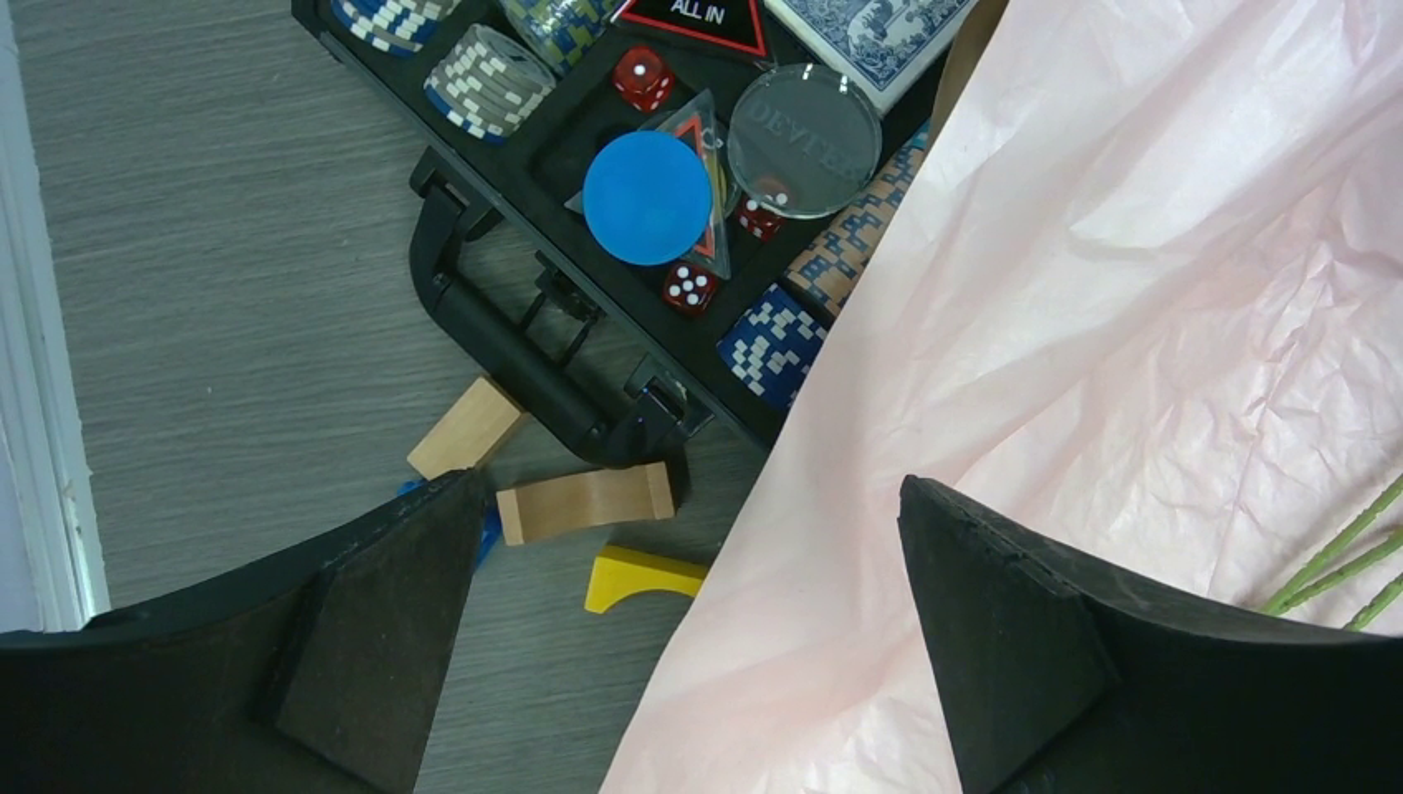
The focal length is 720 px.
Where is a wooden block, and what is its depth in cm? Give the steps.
Location: (548, 508)
Edges: (501, 517), (669, 487)
Apparent size = sqrt((669 - 501)**2 + (517 - 487)**2) = 171 px
True size ~ 7.5 cm
Distance = focal length * true size / apparent size = 720 * 7.5 / 171 = 31.6 cm
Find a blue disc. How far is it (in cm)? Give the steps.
Location: (646, 181)
Edges: (646, 131), (646, 265)
Apparent size = 265 - 131 = 134 px
True size ~ 5.0 cm
Distance = focal length * true size / apparent size = 720 * 5.0 / 134 = 26.9 cm
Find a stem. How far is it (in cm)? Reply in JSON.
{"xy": [1375, 508], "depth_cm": 31.5}
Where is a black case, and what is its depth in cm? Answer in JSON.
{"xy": [483, 182], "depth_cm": 27.9}
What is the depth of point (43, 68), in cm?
34.0
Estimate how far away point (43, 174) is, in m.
0.340
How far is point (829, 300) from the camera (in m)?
0.260
